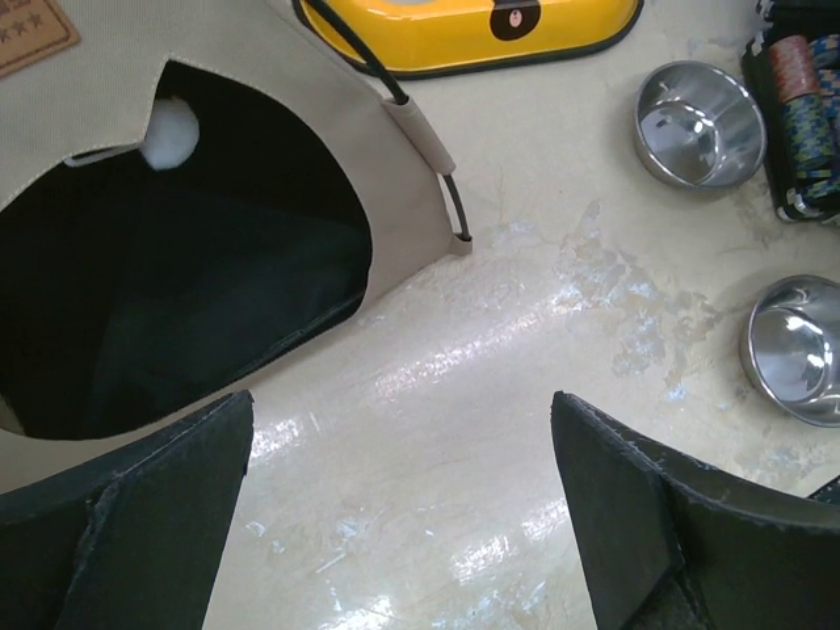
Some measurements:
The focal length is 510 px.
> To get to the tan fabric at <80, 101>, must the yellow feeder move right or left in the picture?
left
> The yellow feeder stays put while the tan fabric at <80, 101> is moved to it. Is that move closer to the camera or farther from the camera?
farther
